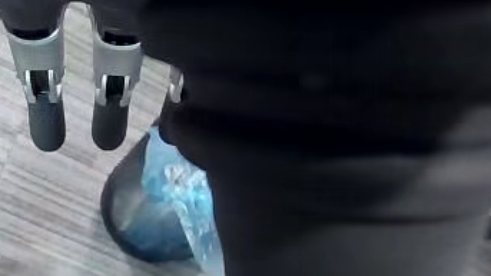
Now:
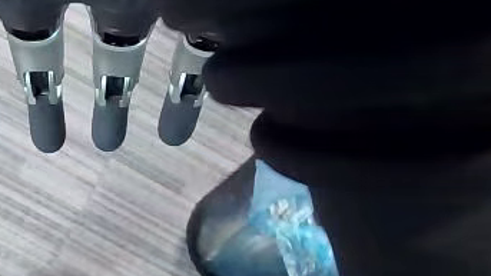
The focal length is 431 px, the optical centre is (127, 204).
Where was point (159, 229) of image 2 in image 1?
[73, 203]
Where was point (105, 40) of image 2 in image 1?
on the gripper
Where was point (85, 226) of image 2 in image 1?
out of view
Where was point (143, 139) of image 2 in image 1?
hidden
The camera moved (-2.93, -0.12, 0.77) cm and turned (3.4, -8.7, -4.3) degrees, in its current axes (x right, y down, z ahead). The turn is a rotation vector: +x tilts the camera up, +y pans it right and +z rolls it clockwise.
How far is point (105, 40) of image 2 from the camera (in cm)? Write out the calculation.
Match in image 1: it moves with the camera, so can't triangulate
Estimated depth ≈ 12.2 cm
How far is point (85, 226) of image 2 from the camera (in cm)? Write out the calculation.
Match in image 1: out of view, so can't triangulate
Estimated depth ≈ 61.2 cm
